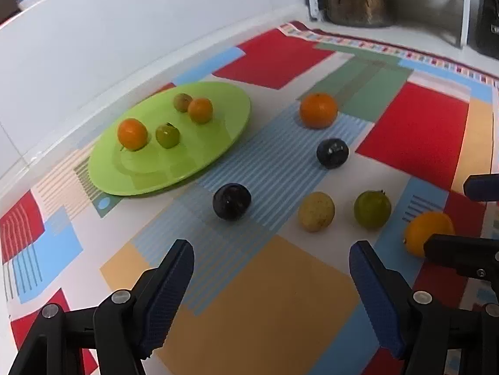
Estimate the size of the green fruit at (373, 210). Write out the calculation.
True size ≈ 2.7 cm
Endpoints: (373, 190), (373, 229)
Size in pixels = 229 − 190 = 39 px
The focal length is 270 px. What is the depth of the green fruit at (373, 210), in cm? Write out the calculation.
Depth = focal length × true size / size in pixels = 270 × 2.7 / 39 = 18.7 cm
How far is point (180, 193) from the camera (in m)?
0.245
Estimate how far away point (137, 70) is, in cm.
37.7
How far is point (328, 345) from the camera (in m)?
0.135
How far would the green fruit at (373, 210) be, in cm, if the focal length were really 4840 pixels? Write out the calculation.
Depth = focal length × true size / size in pixels = 4840 × 2.7 / 39 = 335.1 cm
